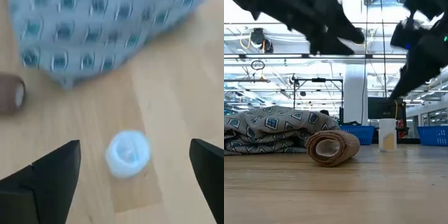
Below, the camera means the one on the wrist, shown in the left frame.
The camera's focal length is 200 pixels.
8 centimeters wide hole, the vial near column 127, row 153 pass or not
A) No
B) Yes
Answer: B) Yes
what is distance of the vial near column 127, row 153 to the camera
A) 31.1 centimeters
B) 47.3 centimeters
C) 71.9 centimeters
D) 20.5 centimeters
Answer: D) 20.5 centimeters
